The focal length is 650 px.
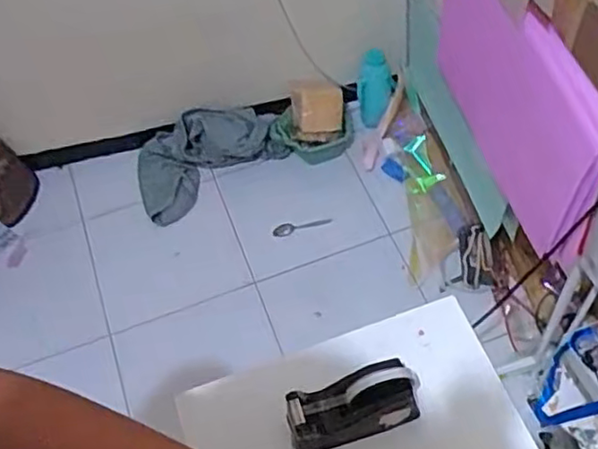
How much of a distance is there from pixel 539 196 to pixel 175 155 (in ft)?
3.265

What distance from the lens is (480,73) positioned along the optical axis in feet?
5.027

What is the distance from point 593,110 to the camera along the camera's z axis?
144.3cm

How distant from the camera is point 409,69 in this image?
171.9cm

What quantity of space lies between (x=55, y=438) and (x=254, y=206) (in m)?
1.378

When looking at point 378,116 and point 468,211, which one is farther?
point 378,116

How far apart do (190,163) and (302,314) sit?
53.6cm

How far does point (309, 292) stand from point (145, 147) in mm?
618

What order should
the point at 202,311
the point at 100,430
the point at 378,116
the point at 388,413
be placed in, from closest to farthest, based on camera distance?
1. the point at 100,430
2. the point at 388,413
3. the point at 202,311
4. the point at 378,116

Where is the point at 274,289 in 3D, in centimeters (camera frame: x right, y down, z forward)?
(-6.4, 17.3, 169.7)

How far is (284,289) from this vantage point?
5.554 ft

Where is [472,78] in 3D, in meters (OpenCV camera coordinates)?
(0.416, -0.347, 1.559)

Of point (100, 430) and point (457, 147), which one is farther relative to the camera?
point (457, 147)

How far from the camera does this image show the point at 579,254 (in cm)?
108.1

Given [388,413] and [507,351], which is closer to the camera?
[388,413]

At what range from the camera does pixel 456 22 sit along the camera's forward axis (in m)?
1.439

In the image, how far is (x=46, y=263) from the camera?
1745 millimetres

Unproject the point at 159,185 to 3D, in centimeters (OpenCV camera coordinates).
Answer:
(-37.9, -10.2, 181.9)

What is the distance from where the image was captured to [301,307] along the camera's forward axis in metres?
1.658

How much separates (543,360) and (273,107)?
103.7cm

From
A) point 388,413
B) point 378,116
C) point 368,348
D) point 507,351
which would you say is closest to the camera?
point 388,413

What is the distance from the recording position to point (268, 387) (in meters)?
0.841

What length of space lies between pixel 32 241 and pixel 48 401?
143.9 cm
